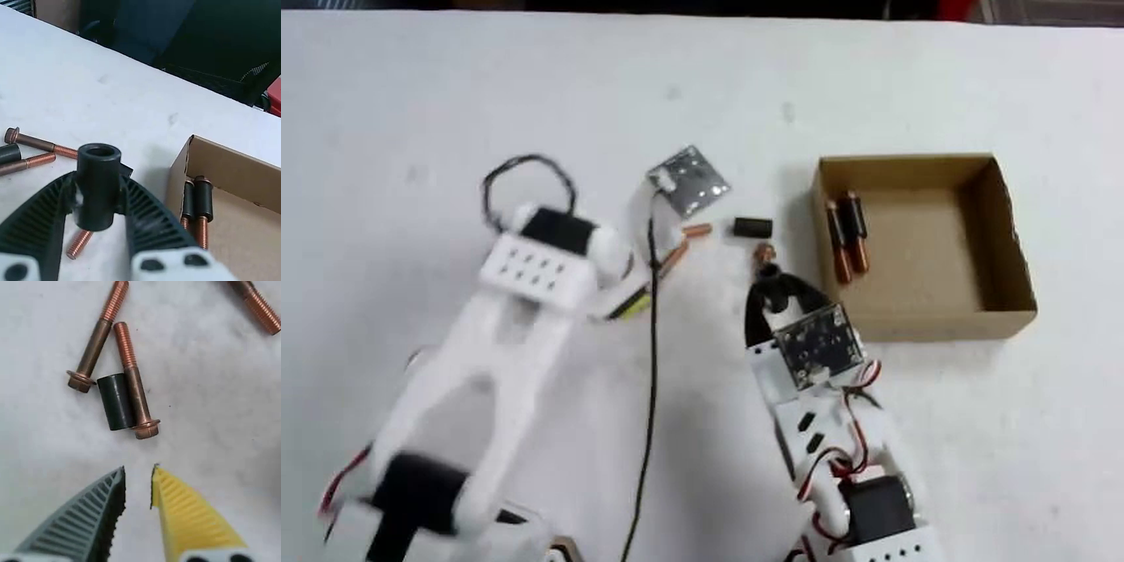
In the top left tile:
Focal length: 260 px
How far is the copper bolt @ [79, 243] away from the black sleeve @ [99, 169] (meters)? 0.108 meters
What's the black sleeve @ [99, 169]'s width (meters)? 0.020 meters
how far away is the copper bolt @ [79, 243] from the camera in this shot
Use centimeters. 20.1 centimeters
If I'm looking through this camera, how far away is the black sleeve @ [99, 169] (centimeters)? 11.6 centimeters
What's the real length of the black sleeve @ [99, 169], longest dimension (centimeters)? 4.3 centimeters
